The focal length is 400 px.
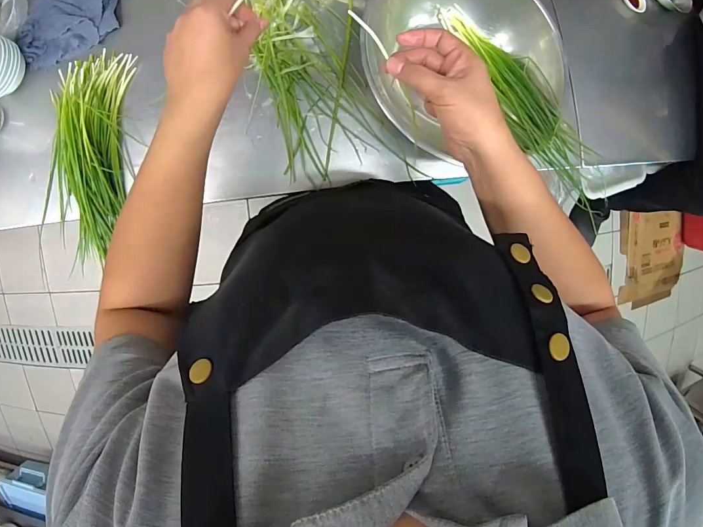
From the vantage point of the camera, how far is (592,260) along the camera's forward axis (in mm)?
348

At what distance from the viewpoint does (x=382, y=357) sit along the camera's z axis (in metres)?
0.206

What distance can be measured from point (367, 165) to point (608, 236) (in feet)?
4.950

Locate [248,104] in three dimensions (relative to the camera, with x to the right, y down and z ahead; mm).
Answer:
(-148, -233, 545)

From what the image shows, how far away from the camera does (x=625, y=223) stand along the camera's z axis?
154.7cm

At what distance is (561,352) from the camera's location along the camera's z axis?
20.3 centimetres

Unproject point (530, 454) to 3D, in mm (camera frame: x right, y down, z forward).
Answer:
(89, 94, 167)

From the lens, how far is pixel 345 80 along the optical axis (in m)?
0.557

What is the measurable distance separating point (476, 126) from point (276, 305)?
0.216 metres

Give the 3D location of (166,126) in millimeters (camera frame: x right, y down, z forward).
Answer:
(-160, -119, 312)

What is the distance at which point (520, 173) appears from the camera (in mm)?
321

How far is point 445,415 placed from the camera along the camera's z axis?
185 mm

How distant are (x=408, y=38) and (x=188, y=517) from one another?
0.401m

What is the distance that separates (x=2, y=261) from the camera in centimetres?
126.5

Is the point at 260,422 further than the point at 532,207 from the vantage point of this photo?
No

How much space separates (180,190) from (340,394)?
230 millimetres

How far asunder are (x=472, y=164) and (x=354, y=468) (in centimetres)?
27.5

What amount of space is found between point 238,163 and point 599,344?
1.718ft

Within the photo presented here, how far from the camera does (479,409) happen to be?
0.612 feet
